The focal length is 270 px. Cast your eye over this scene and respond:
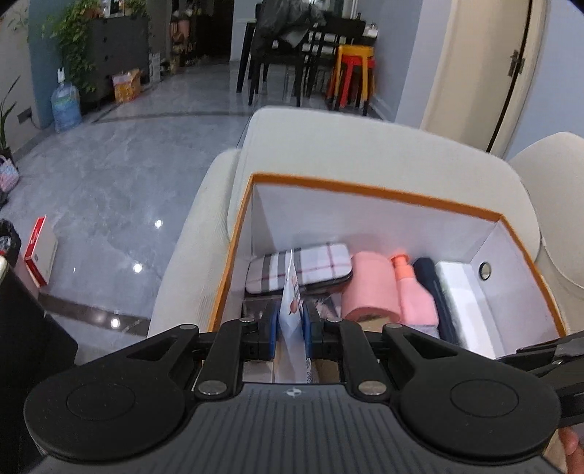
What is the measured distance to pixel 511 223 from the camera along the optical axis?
14.25 inches

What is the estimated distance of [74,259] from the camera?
0.68 metres

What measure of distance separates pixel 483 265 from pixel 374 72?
2.08 meters

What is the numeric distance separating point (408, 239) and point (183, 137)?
1427 mm

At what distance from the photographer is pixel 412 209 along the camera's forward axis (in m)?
0.22

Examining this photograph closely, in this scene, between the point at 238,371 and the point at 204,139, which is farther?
the point at 204,139

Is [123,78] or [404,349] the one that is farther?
[123,78]

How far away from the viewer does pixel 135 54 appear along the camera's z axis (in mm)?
2090

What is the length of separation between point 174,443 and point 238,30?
3.69m

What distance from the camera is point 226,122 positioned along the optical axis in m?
1.52

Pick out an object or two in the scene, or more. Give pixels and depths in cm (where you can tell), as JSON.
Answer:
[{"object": "grey tiled floor", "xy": [110, 175]}, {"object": "door", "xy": [482, 66], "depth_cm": 111.2}, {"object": "white lotion tube", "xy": [292, 314], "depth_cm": 12.5}, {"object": "plaid case", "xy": [303, 266], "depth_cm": 21.6}, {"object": "orange-rimmed white box", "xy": [372, 191], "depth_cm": 21.5}]

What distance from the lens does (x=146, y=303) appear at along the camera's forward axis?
626mm

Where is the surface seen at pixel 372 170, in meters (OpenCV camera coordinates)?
(0.106, -0.096, 0.338)

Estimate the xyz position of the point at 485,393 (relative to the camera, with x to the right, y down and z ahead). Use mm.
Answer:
(48, 38, 46)

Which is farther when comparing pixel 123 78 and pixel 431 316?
pixel 123 78

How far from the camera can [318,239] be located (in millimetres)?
247

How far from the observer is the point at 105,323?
55.8 cm

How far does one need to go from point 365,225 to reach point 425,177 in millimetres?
189
